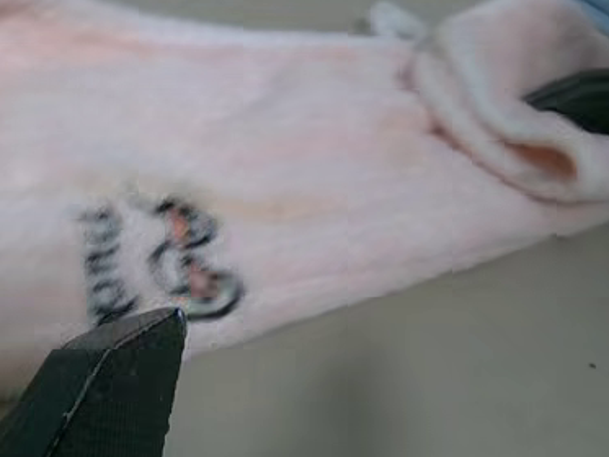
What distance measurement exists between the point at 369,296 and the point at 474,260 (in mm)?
43

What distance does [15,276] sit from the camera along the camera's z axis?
0.14m

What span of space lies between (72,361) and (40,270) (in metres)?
0.07

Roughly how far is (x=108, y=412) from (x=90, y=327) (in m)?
0.07

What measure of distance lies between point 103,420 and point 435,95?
197 mm

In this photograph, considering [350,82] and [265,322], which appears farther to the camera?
[350,82]

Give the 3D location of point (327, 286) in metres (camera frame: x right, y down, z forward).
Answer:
(0.006, 0.015, 0.166)

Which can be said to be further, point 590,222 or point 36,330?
point 590,222

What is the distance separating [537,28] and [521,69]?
0.02 metres

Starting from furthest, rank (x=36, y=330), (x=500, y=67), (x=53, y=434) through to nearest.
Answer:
1. (x=500, y=67)
2. (x=36, y=330)
3. (x=53, y=434)

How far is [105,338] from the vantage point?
84 mm

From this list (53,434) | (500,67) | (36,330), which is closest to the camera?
(53,434)

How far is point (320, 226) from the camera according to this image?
0.18 m

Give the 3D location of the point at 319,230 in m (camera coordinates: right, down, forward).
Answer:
(0.004, 0.001, 0.177)

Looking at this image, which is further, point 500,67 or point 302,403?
point 500,67

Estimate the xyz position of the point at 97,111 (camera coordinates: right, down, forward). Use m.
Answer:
(-0.055, -0.031, 0.176)

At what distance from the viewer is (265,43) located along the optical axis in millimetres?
234

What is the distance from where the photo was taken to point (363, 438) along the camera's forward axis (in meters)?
0.14

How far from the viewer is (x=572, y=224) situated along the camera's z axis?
0.730 feet

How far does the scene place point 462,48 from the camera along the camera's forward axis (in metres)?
0.25

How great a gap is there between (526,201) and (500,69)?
0.214 feet

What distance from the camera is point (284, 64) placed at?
233mm

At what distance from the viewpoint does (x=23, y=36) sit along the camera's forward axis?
17.5cm
